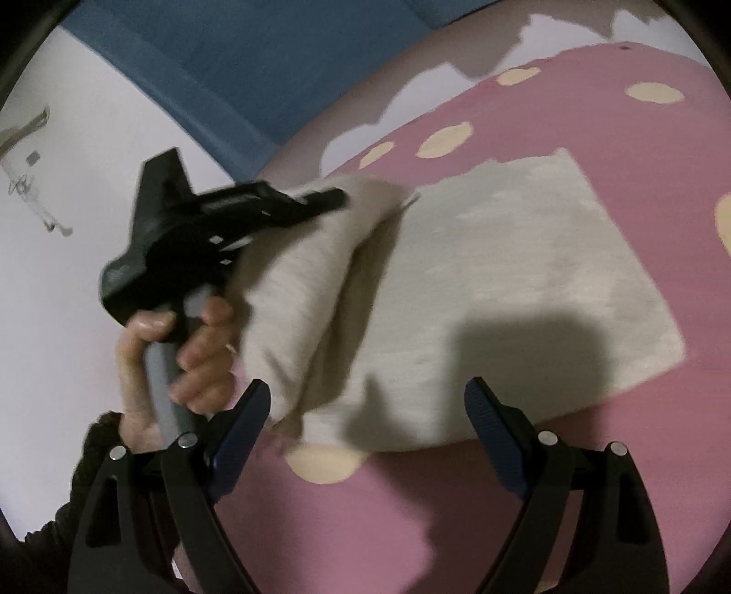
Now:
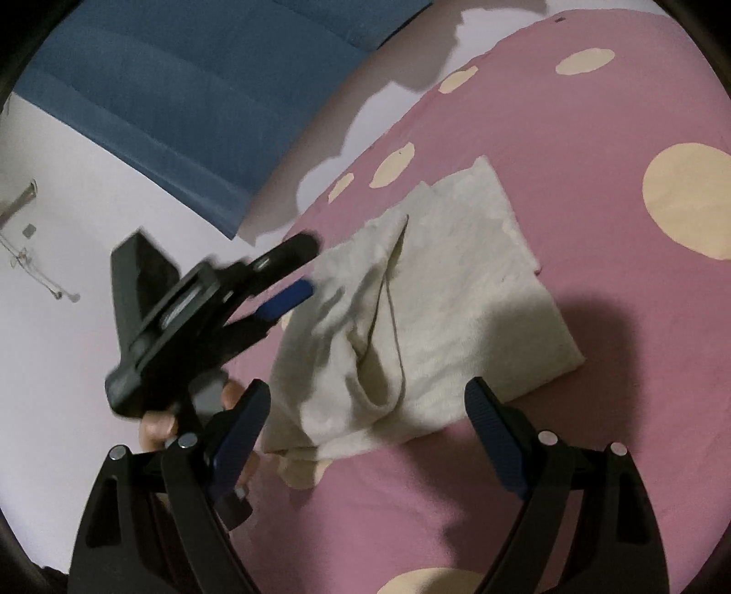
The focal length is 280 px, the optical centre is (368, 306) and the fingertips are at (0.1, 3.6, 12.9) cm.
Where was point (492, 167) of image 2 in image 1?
[575, 161]
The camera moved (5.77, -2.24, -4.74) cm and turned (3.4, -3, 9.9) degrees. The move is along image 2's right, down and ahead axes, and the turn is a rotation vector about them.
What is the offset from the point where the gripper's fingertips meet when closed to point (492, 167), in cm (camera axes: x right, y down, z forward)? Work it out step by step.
Same point in image 1: (575, 161)
Lens distortion: too large to triangulate
Estimated depth ≈ 22.8 cm
Right of the camera ≈ 12.0 cm
Down from the camera ≈ -13.5 cm
Offset = (right, down, depth) - fingertips = (12.0, -13.5, 22.8) - (0.1, 3.6, 12.9) = (11.9, -17.1, 9.9) cm
Between the fingers? no
